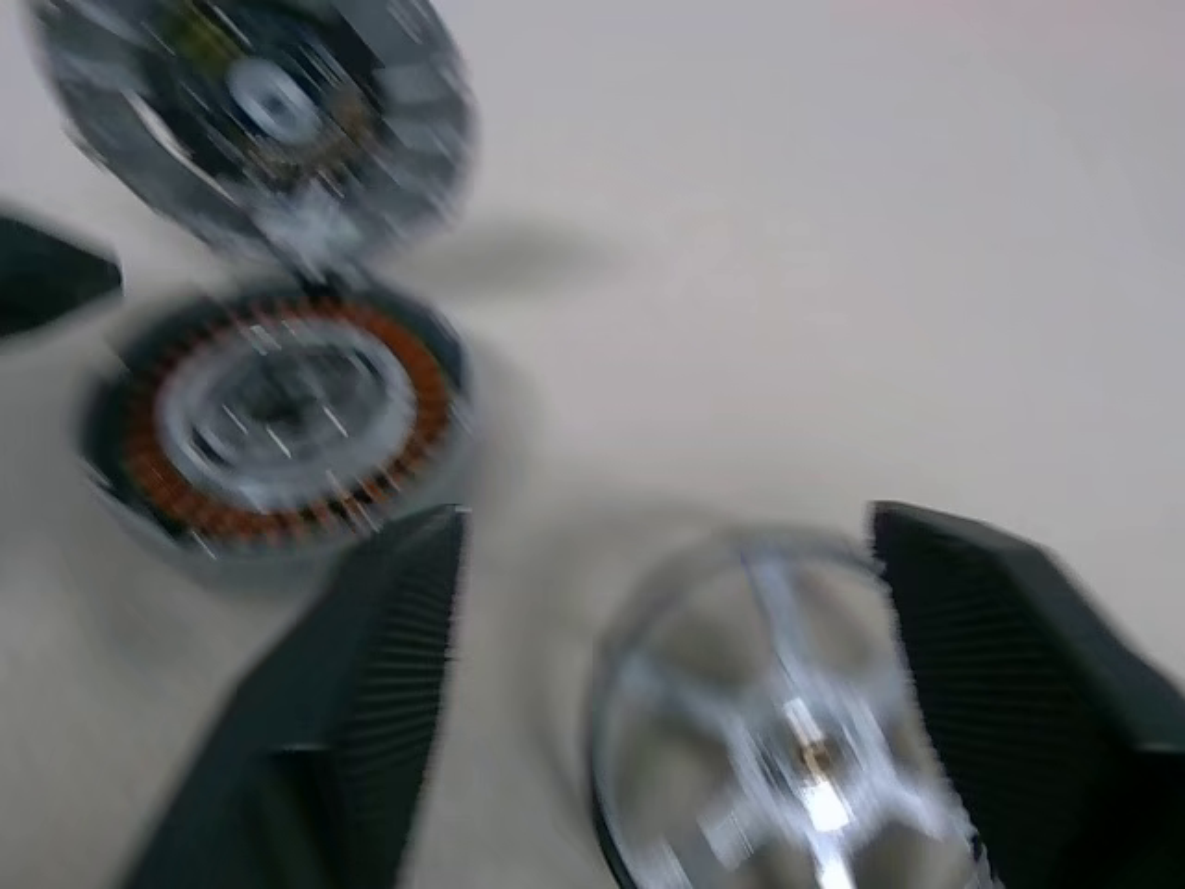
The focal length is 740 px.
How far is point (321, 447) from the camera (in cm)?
17.2
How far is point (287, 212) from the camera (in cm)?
18.8
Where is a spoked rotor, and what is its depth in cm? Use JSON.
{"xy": [797, 730], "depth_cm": 13.4}
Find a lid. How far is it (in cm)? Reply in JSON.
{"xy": [299, 130], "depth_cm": 17.4}
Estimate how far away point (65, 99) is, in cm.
15.8
